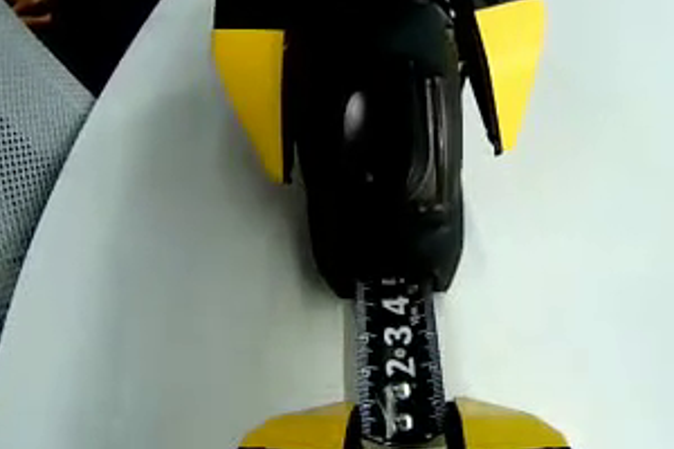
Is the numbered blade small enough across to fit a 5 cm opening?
yes
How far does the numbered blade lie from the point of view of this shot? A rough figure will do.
13 cm
